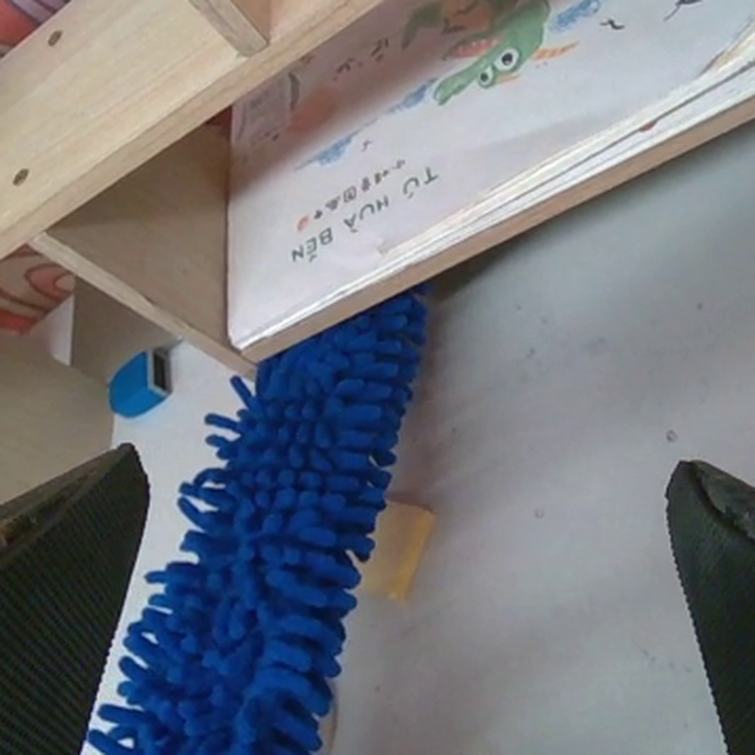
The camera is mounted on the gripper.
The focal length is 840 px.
> How far is it, along the gripper's heading, from the fingertips to the bookshelf at pixel (x=165, y=95)?
~19.1cm
> How much more must the gripper move forward for its fingers to be level with the spiral notebook at pixel (x=502, y=74)?
~26.3cm
> Can you see if the spiral notebook at pixel (x=502, y=74) is left of the fingertips?
No
> Exercise: find the lateral displacement from the fingertips to the bookshelf at pixel (x=165, y=95).
9.2cm left
> Determine whether the duster at pixel (x=260, y=644) is within 46cm of the end-effector fingertips.
Yes
